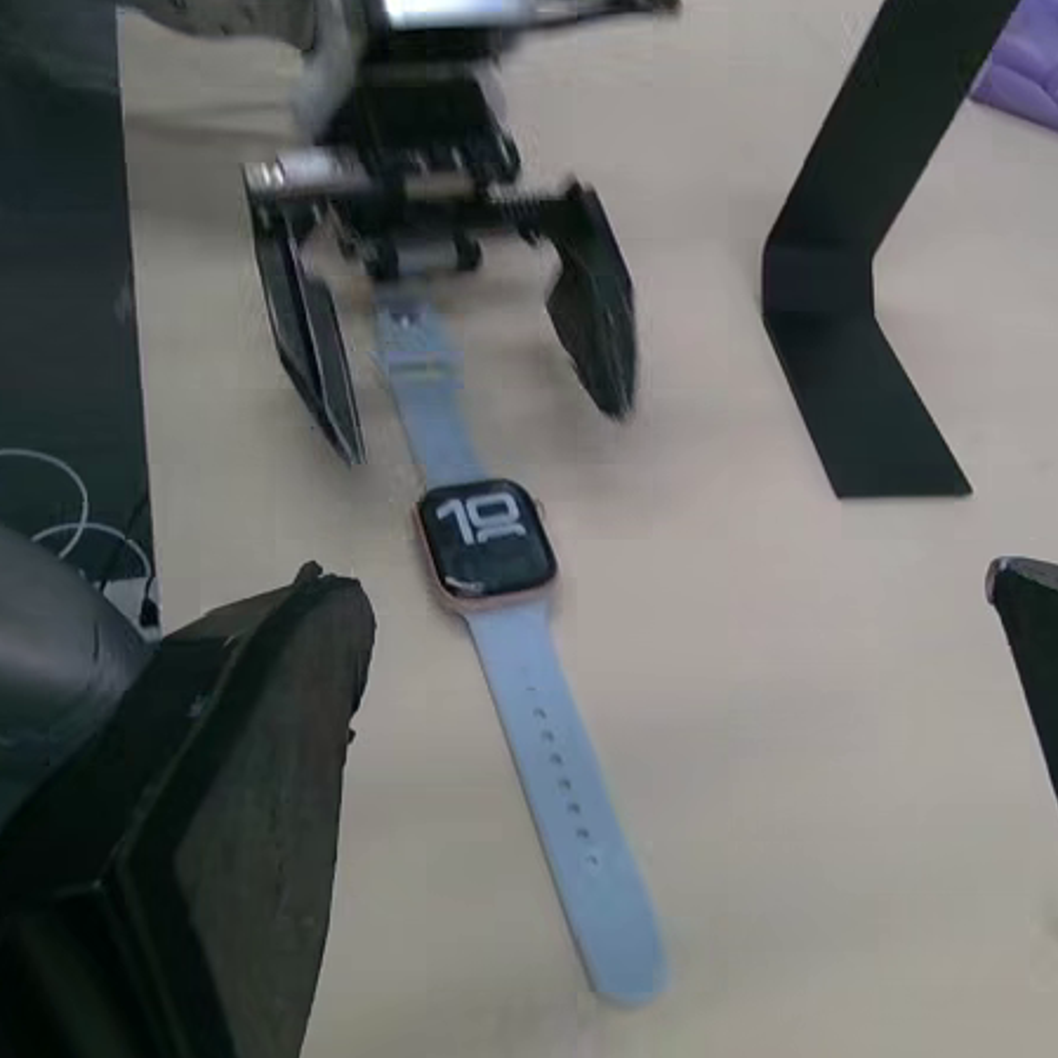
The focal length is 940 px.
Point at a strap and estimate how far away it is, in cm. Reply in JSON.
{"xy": [611, 920], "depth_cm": 20.7}
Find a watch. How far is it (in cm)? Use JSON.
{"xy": [491, 554], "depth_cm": 25.1}
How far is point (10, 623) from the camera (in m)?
0.376
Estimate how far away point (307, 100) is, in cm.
27.8
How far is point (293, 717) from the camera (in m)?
0.077
